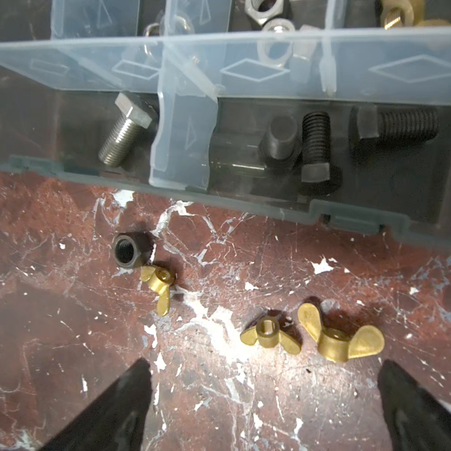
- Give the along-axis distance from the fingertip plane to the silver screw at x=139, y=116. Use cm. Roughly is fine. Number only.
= 12
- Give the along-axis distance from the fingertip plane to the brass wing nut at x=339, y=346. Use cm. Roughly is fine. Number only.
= 4
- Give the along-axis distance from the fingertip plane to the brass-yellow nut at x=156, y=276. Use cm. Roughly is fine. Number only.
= 8
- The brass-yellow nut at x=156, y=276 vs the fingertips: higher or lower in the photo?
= higher
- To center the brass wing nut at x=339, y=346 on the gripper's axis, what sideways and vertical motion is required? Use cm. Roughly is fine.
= 5 right; 3 down
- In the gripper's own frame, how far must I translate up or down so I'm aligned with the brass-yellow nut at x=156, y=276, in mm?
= 20 down
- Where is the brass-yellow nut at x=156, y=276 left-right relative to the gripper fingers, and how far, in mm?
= 70 left
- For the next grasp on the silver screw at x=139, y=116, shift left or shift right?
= left
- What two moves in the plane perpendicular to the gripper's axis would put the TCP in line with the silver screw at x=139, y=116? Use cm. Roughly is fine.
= 8 left; 7 up
